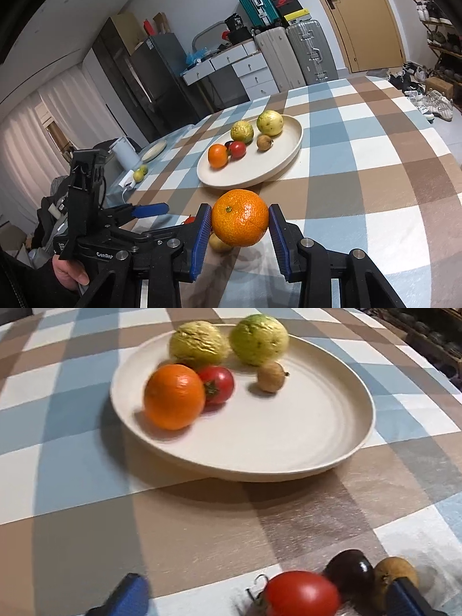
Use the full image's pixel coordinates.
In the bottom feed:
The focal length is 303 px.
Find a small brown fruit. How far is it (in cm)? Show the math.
Location: (272, 377)
Edge pixels: (259, 389), (282, 366)
Span in pixels = sqrt((282 - 259)^2 + (389 - 366)^2) = 33 px
Actual span ≈ 2.6 cm
Depth = focal length * actual span / span in pixels = 303 * 2.6 / 33 = 23.9 cm
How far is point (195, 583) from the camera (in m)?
0.140
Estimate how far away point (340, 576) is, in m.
0.138
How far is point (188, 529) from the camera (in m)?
0.157
